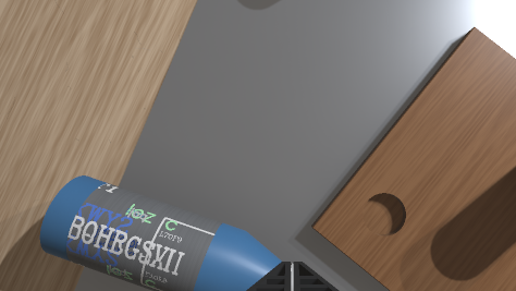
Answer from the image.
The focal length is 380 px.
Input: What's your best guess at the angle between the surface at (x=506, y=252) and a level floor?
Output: 0 deg
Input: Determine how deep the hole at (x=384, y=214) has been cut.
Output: 0.7 cm
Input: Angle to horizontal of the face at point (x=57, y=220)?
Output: 3 deg
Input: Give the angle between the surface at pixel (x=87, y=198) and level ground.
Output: 42 deg
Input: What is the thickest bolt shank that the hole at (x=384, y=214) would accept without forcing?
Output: 2.6 cm
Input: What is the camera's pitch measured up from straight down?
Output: 7 deg
